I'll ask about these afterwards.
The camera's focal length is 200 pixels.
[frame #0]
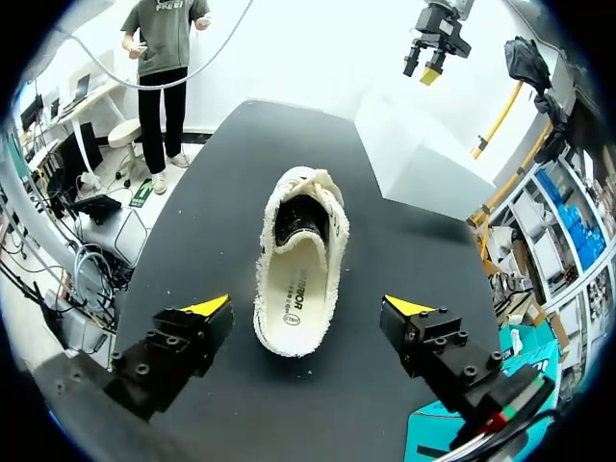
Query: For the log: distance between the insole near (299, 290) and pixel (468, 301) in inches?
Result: approx. 13.3 in
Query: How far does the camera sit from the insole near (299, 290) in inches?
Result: approx. 8.4 in
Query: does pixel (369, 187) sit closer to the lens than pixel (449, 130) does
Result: yes
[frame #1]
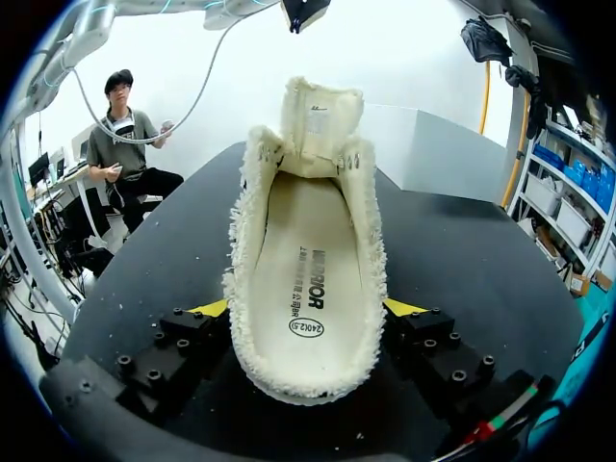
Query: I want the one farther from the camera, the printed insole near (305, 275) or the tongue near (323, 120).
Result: the tongue
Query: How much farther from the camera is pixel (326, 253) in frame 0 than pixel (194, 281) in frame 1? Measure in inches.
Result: 2.5 in
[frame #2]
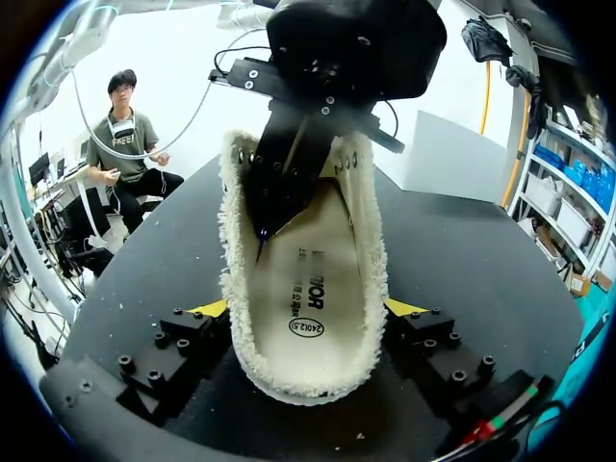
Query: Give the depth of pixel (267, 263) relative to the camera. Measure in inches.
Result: approx. 5.1 in
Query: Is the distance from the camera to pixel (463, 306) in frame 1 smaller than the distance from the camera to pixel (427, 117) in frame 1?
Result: yes
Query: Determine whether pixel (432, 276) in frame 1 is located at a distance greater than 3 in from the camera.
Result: yes
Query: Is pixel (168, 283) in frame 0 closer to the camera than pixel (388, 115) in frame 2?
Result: yes
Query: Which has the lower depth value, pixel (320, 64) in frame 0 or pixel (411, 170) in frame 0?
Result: pixel (411, 170) in frame 0
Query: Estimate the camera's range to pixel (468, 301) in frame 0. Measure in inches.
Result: approx. 11.3 in
